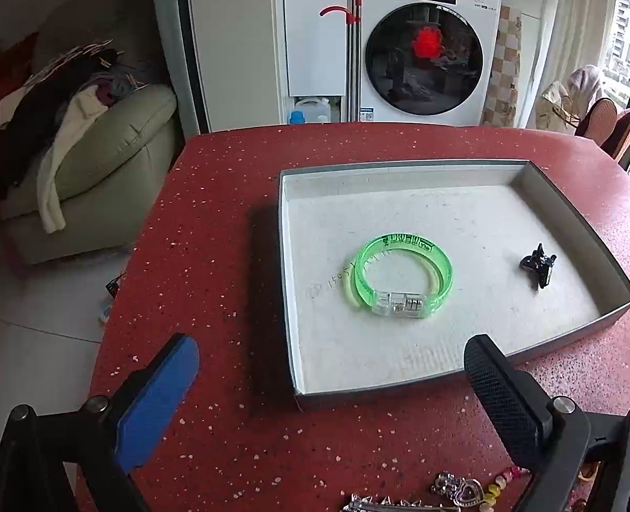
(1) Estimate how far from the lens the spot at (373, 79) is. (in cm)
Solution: 111.8 cm
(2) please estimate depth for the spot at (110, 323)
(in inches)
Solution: 9.0 in
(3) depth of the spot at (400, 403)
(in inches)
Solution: 7.1 in
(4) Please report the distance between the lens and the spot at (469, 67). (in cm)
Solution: 103.5 cm
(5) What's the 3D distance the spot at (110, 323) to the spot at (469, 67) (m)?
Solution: 1.402 m
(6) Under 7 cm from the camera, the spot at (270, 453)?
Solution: no
